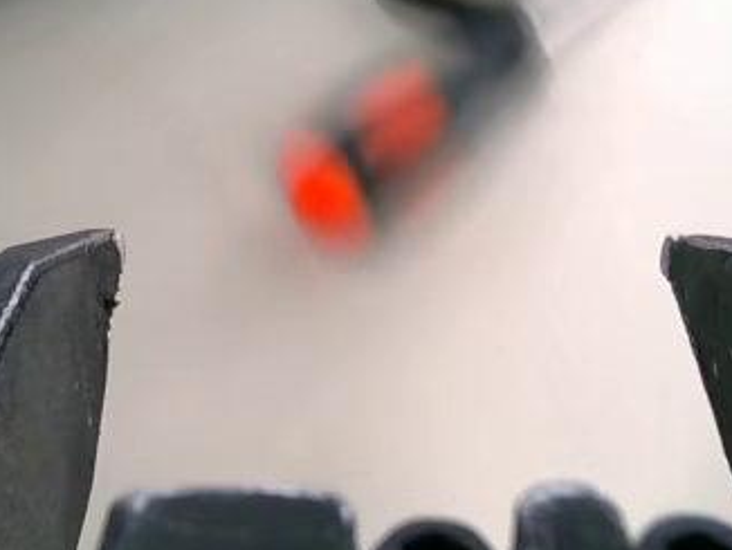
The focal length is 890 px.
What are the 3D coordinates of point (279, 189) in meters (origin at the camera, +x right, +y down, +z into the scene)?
(-0.021, -0.021, 0.210)

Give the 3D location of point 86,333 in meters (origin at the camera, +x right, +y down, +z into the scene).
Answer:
(-0.028, 0.006, 0.089)

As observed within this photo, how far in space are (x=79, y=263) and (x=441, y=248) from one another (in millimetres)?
133

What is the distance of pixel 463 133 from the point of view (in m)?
0.231

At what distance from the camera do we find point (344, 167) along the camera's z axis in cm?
19.5

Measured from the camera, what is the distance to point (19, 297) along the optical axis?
0.239ft

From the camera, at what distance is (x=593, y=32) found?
281 mm

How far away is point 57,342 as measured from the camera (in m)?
0.079

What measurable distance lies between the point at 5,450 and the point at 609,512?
0.142ft

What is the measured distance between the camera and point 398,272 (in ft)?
0.671

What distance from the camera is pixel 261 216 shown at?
0.203 meters

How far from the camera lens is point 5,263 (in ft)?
0.258

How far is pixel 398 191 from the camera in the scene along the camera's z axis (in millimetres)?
211

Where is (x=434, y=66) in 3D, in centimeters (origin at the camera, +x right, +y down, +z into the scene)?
(1.8, -5.5, 23.0)

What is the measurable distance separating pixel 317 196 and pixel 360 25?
8.1cm
